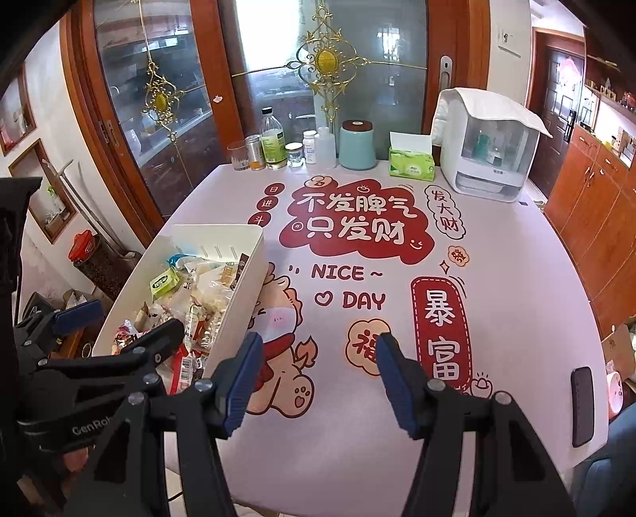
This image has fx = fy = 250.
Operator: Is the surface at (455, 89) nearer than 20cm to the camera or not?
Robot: nope
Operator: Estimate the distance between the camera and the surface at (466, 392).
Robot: 27.3cm
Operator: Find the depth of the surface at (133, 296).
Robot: 35.5cm
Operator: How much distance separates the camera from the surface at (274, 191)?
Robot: 61.6cm
